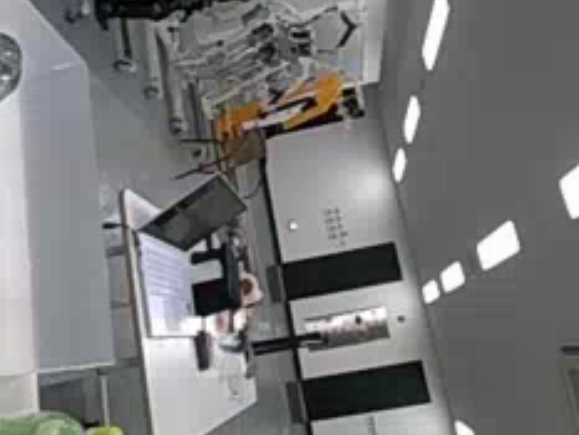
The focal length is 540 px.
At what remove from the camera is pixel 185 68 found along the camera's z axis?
466.8 cm

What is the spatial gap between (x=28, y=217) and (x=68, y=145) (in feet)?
0.280

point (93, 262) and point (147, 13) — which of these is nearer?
point (93, 262)

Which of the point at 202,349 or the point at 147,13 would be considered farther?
the point at 147,13

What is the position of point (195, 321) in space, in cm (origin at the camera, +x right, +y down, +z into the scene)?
(-26.6, 29.2, 149.6)

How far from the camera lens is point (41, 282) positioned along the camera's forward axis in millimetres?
526

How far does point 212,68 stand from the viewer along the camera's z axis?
15.228ft

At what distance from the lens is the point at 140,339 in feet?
3.675

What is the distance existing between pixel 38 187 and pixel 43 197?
13mm

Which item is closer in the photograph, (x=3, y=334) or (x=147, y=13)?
(x=3, y=334)

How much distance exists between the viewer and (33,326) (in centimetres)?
51.6

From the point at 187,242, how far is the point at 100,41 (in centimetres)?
216.5

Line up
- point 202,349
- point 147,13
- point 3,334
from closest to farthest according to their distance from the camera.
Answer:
point 3,334 → point 202,349 → point 147,13

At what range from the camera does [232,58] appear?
4.493 m

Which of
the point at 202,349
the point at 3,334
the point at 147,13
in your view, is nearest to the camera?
the point at 3,334

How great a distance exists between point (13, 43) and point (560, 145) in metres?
3.691

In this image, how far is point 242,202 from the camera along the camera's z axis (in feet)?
4.817

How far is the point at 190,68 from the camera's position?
467.0cm

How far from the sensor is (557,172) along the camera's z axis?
145.25 inches

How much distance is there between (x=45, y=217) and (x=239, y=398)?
4.806ft

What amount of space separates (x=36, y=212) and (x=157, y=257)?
76.9cm

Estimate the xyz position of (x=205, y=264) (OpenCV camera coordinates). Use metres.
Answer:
(-0.247, 0.137, 1.553)

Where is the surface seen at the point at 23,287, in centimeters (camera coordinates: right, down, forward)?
(-26.3, 6.9, 51.5)
